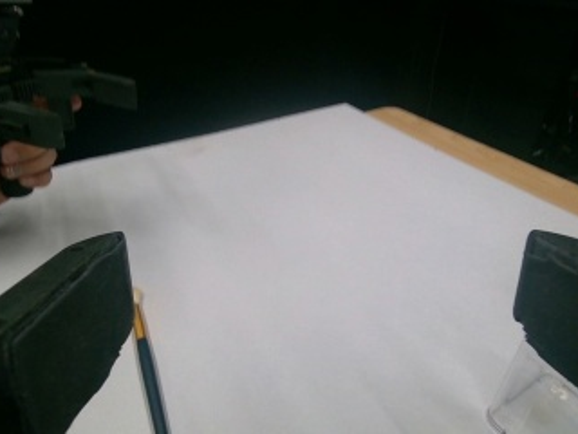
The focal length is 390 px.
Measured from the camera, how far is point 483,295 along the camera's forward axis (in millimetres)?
296

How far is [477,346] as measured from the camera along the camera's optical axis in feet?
0.849

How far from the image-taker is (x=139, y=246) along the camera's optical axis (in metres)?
0.355

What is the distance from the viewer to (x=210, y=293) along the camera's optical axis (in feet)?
1.002

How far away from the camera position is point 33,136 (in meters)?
0.248

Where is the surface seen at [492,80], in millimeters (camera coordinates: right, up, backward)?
(761, 512, -1468)

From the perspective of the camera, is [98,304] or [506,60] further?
[506,60]

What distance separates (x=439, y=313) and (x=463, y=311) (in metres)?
0.017

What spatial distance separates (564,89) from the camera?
4.958 ft

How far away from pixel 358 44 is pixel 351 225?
1.150m

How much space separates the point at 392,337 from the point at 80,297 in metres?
0.236

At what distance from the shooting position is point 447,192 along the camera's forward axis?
1.372 feet

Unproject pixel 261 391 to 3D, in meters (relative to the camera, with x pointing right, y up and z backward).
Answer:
(-0.017, -0.105, -0.236)

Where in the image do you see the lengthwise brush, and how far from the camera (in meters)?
[149, 362], 0.249 meters

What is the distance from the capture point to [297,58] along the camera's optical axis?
49.53 inches

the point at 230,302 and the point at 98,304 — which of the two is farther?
the point at 230,302

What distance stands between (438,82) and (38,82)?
1.410 meters

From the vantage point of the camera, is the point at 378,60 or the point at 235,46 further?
the point at 378,60
